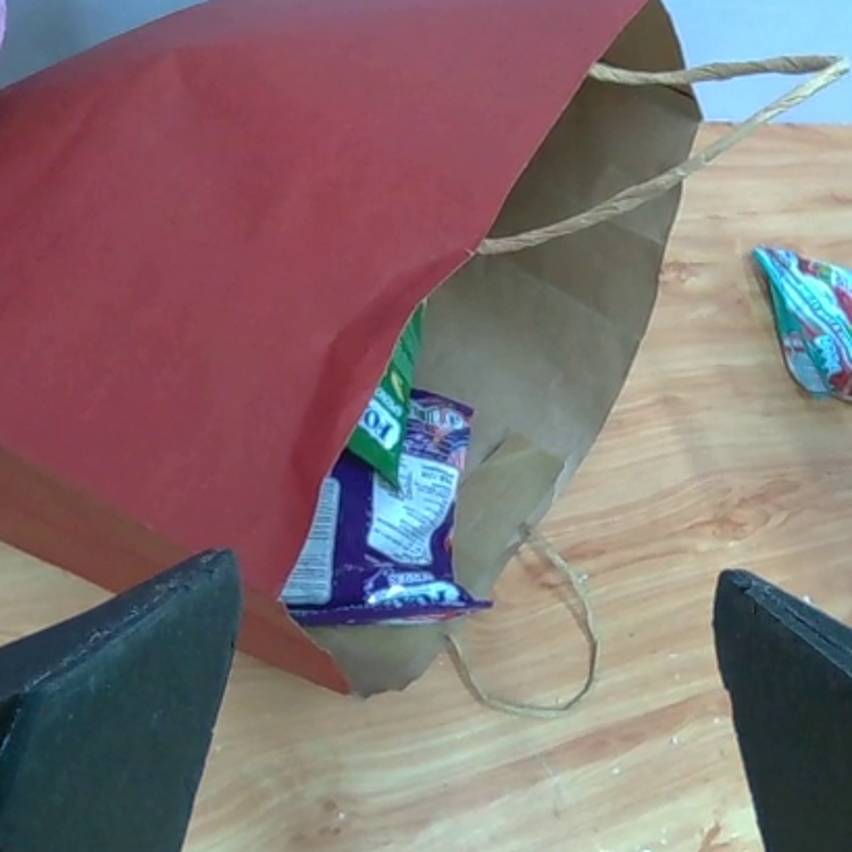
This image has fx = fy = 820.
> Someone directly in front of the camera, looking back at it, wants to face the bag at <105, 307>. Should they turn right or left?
right
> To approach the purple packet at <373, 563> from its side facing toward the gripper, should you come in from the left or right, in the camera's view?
right
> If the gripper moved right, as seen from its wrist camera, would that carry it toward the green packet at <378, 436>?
no
